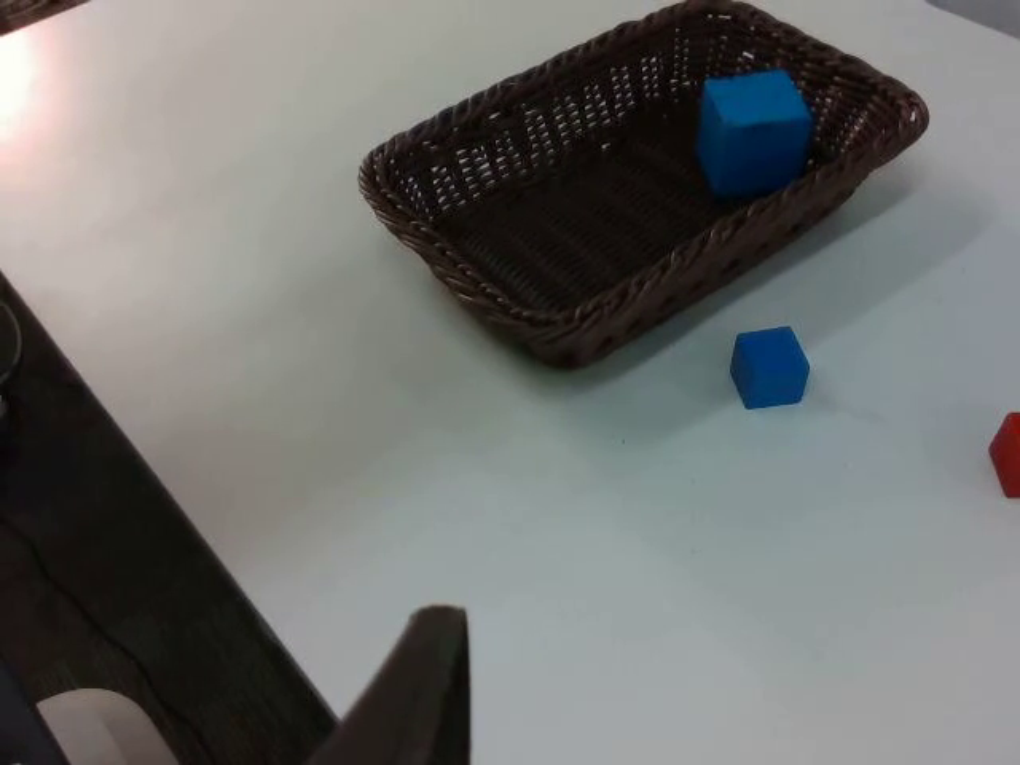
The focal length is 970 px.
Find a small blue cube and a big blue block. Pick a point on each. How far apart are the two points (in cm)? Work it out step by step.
Small blue cube: at (770, 367), depth ≈ 49.5 cm
Big blue block: at (756, 118), depth ≈ 56.3 cm
Difference across the image ≈ 14.6 cm
Depth difference = 56.3 - 49.5 = 6.8 cm
Total distance = √(difference across the image² + depth difference²) = √(14.6² + 6.8²) = 16.1 cm
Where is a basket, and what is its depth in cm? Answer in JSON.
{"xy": [553, 200], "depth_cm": 61.8}
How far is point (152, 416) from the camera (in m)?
0.534
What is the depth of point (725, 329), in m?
0.552
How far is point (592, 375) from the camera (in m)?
0.535
